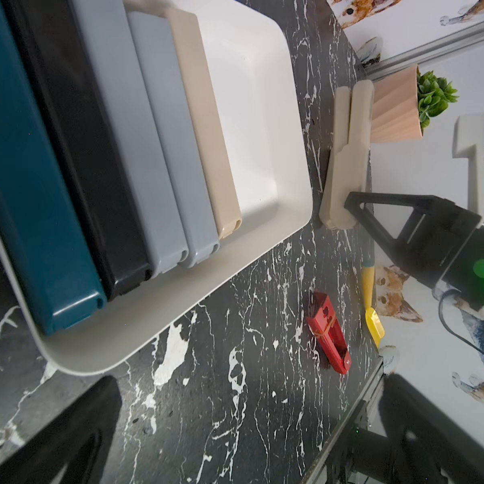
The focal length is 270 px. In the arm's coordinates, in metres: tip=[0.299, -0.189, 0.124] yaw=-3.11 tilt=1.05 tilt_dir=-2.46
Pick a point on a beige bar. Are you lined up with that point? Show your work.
Beige bar: pixel (186, 34)
Spot straight below the gripper: (142, 353)
Offset right in the image ~ 0.022 m
Offset up in the image ~ 0.172 m
Image right, in the arm's axes = (cos(yaw), sin(yaw)) = (cos(-3.11), sin(-3.11)) = (-1.000, -0.032)
Image up, in the arm's axes = (-sin(yaw), cos(yaw)) = (0.032, -1.000)
Move = offset right * image right + offset up * image up = 0.022 * (-1.000, -0.032) + 0.172 * (0.032, -1.000) = (-0.016, -0.173) m
Target = tip + move = (0.299, -0.189) + (-0.016, -0.173) = (0.283, -0.362) m
Length of the move = sqrt((-0.016)**2 + (-0.173)**2) = 0.174 m
Lined up (within 0.02 m)? 0.174 >= 0.02, so no
